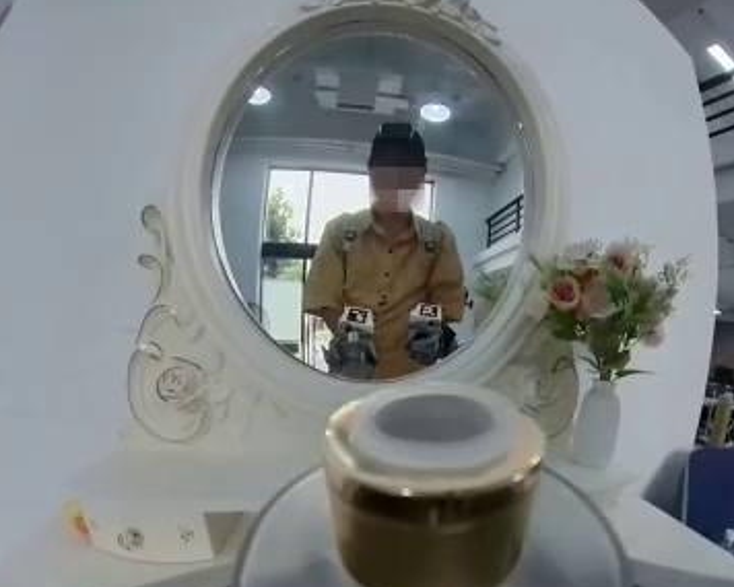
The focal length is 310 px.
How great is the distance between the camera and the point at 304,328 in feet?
1.361

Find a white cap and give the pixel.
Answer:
[436,425]

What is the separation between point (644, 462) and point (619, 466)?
12.21 inches

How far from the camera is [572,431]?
0.385m

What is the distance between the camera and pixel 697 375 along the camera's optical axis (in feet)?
1.639

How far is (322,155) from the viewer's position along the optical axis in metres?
0.443

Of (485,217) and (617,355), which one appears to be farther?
(485,217)

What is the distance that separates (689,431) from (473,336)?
0.714 metres

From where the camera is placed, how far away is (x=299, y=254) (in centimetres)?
42.6

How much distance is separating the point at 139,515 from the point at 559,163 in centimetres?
70.1

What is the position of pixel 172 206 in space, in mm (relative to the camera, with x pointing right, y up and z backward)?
(-240, 117, -378)

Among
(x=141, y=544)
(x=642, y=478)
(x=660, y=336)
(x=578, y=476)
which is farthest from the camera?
(x=642, y=478)

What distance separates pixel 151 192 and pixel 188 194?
5.8 centimetres

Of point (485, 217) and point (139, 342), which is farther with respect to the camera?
point (485, 217)

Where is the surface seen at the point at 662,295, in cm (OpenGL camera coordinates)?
(37.8, 2.4, -30.9)

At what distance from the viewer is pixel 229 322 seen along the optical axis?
375 millimetres

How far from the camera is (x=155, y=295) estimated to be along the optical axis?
377 millimetres

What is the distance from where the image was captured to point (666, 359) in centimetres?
47.3
